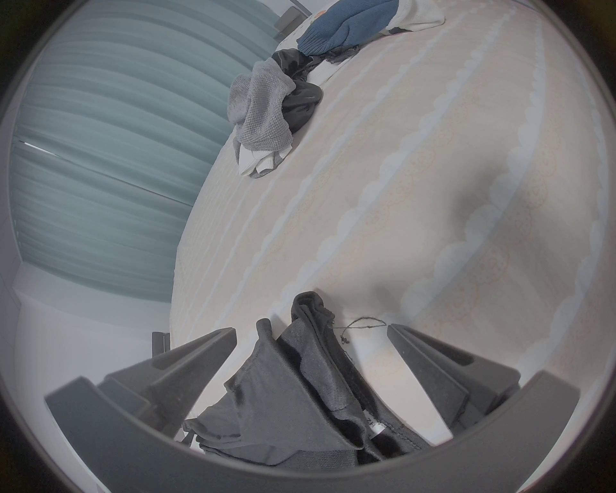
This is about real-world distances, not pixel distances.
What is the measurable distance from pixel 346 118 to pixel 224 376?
0.414 meters

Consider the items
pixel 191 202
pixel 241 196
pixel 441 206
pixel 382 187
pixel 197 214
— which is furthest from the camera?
pixel 191 202

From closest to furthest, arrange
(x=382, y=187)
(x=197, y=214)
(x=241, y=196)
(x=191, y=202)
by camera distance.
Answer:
(x=382, y=187) → (x=241, y=196) → (x=197, y=214) → (x=191, y=202)

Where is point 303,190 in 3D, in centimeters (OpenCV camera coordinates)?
(-0.5, -6.5, 18.4)

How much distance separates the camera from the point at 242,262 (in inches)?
9.57

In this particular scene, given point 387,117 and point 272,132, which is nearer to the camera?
point 387,117

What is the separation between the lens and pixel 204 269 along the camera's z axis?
0.388 m

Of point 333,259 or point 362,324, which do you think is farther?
point 333,259

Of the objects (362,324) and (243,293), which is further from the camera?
(243,293)

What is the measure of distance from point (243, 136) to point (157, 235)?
173.4cm

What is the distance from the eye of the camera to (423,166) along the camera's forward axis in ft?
0.323

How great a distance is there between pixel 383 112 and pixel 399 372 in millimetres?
221

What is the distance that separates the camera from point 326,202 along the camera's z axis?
15.5 centimetres

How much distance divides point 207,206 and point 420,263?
70.9 centimetres

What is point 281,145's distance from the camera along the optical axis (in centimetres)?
20.8

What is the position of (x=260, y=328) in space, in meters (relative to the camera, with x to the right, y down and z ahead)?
(-0.045, 0.079, 0.149)

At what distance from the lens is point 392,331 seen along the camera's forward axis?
0.083 metres

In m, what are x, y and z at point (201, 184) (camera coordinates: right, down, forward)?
(-0.888, -0.522, 1.193)

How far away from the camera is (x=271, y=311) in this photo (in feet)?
0.560

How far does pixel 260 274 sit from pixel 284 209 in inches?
3.40

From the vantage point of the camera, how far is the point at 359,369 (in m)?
0.096

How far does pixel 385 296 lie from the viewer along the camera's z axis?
100mm

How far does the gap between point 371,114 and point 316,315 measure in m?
0.202
